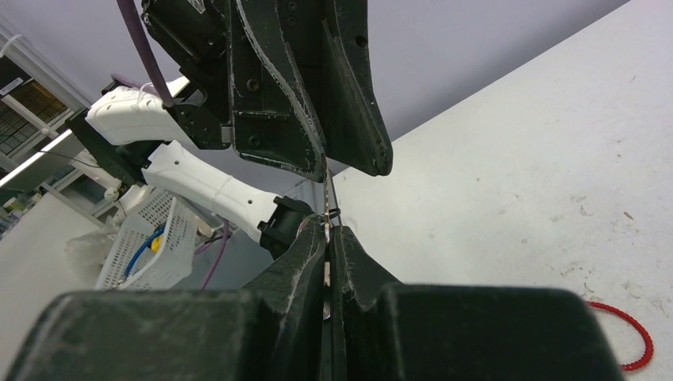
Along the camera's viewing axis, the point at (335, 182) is 76 centimeters out.
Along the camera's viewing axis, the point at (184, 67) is 28 centimeters out.
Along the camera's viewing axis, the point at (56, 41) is 59 centimeters out.
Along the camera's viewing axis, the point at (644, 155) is 42 centimeters out.
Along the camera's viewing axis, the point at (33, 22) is 57 centimeters out.
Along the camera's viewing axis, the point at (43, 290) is 207 centimeters out.
